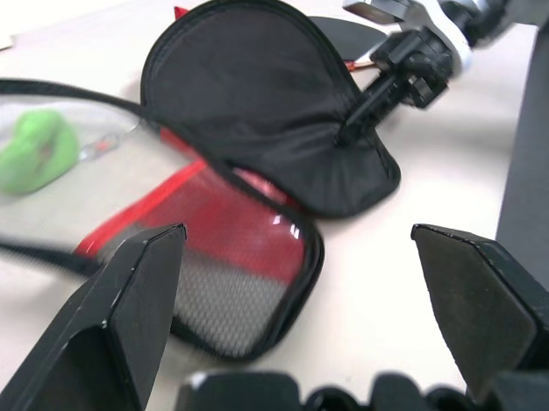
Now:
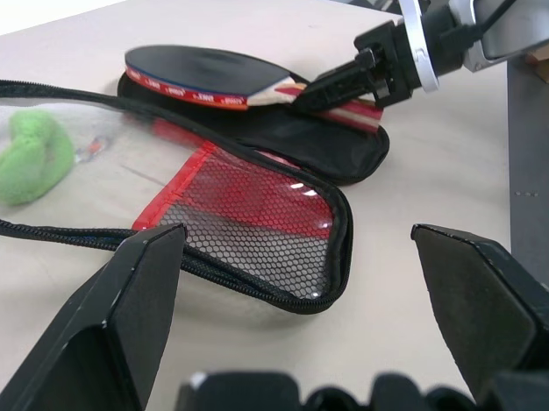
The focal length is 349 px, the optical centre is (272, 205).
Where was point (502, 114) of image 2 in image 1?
[515, 105]
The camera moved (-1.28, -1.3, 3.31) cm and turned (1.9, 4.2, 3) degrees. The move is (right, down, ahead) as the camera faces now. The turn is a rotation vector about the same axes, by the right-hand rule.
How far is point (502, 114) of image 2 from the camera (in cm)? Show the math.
Same point in image 1: (515, 105)
Lens distortion: small
Without the rotation = (515, 105) rotated by (-1.9, -4.2, -3) degrees = (472, 110)
Disparity in x = 472 − 502 = -30 px
Pixels from centre = 472 − 272 = 200 px
Depth = (focal length × move right − pixels from centre × move ahead) / disparity = (349 × (-1.28) − 200 × 3.31) / (-30) = (-446.72 − 662) / (-30) = -1108.72 / (-30) = 37.0 cm
